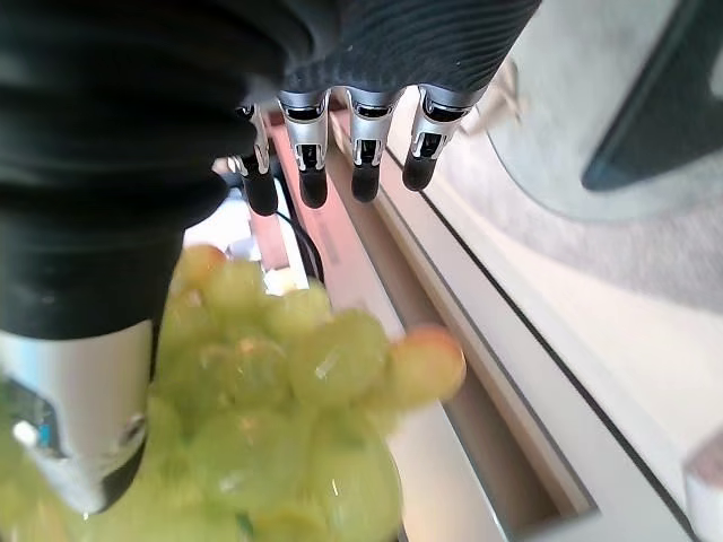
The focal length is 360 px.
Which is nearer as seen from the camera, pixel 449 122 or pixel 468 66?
pixel 468 66

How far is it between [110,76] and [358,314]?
68 mm

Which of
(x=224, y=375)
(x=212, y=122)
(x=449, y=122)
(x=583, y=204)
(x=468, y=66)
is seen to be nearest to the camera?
(x=212, y=122)

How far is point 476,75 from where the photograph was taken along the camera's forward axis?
0.380 feet

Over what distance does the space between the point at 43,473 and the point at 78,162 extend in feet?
0.192

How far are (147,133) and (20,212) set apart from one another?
0.019 metres

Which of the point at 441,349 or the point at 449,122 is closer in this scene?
the point at 441,349

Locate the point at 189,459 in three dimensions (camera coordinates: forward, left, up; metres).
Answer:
(0.065, 0.028, -0.031)

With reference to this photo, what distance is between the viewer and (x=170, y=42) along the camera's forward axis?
50mm

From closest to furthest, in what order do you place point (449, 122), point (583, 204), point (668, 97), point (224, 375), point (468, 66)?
point (224, 375), point (468, 66), point (449, 122), point (668, 97), point (583, 204)

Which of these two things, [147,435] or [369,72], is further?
[369,72]

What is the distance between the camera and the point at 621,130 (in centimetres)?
52.9

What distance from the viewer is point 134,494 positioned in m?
0.063

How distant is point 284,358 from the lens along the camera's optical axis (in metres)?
0.073

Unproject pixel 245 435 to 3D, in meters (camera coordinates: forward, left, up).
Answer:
(0.065, 0.018, -0.026)

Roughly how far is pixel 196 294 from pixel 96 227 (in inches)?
1.24

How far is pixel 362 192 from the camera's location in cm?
22.6

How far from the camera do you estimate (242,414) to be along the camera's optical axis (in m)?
0.066

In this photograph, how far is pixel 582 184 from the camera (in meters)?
0.642

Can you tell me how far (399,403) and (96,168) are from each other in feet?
0.254

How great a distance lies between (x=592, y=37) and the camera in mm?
521

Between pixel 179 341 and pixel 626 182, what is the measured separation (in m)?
0.718

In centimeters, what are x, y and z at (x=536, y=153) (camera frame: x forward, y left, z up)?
(71.5, -38.5, 27.6)
